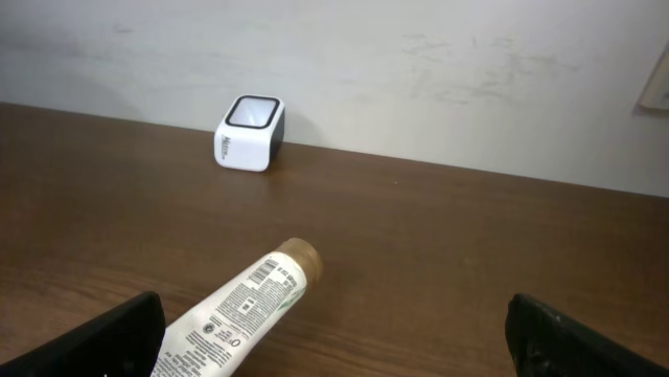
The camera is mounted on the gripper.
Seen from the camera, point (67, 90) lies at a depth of 27.7 in.
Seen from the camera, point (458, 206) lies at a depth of 19.2 in.
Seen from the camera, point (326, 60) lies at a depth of 22.6 in.
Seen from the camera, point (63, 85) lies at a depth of 27.6 in.
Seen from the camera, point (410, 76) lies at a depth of 22.0 in.
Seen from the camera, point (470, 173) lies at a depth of 23.2 in.
